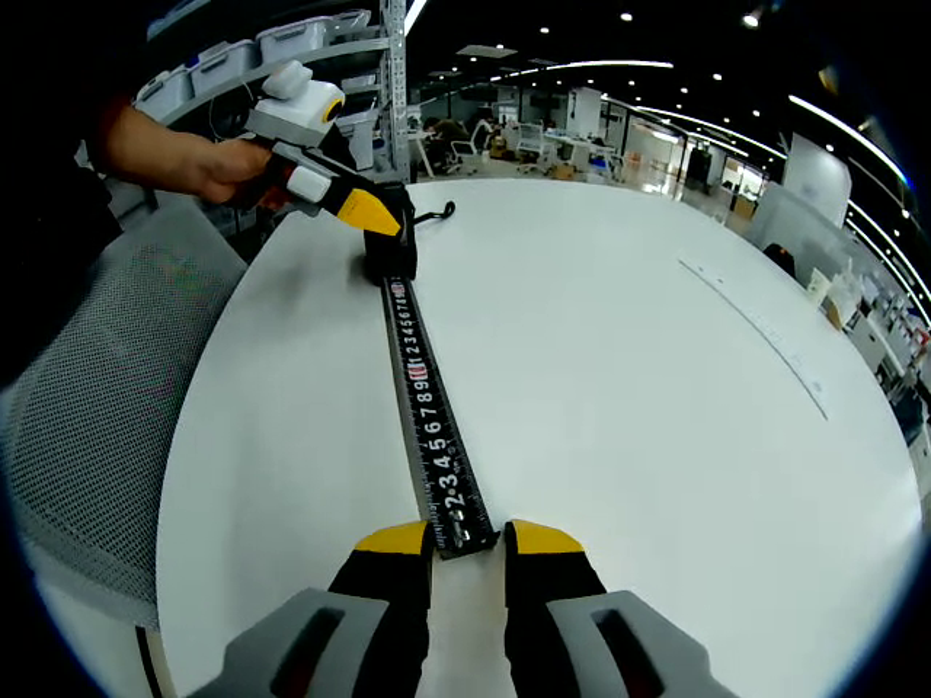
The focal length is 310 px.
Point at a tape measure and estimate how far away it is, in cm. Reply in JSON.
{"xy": [463, 531], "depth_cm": 10.7}
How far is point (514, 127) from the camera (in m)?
3.760
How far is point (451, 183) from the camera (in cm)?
57.5
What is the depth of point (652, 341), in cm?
20.7
